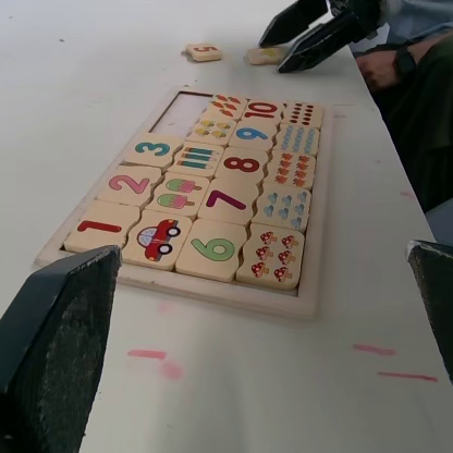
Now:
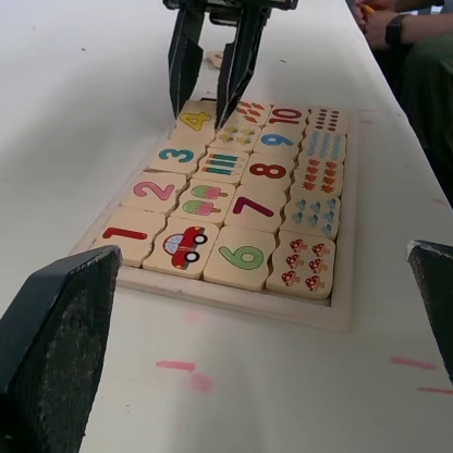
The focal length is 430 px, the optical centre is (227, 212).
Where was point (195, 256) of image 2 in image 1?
[168, 248]
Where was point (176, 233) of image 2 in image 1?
[150, 226]
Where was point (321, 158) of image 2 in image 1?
[294, 152]
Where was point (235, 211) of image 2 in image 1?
[209, 204]
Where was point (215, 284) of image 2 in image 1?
[186, 276]
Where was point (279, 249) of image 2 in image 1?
[250, 242]
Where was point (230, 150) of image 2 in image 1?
[205, 144]
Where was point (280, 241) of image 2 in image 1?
[251, 233]
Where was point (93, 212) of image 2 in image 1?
[68, 206]
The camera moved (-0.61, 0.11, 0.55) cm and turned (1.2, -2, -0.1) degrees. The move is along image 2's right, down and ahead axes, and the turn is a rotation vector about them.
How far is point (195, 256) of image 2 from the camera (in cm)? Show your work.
Same point in image 1: (168, 248)
Lens distortion: small
Without the rotation = (168, 248) rotated by (-1.2, 2, 0.1) degrees = (183, 257)
Disparity in x = 183 - 195 = -12 px
Pixels from centre = 183 - 227 = -44 px
Depth = (focal length * move right - pixels from centre * move ahead) / disparity = (430 * (-0.61) - (-44) * 0.55) / (-12) = (-262.3 - (-24.2)) / (-12) = -238.1 / (-12) = 19.8 cm
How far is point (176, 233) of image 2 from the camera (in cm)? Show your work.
Same point in image 1: (150, 226)
Lens distortion: small
Without the rotation = (150, 226) rotated by (-1.2, 2, 0.1) degrees = (165, 235)
Disparity in x = 165 - 176 = -11 px
Pixels from centre = 165 - 227 = -62 px
Depth = (focal length * move right - pixels from centre * move ahead) / disparity = (430 * (-0.61) - (-62) * 0.55) / (-11) = (-262.3 - (-34.1)) / (-11) = -228.2 / (-11) = 20.7 cm
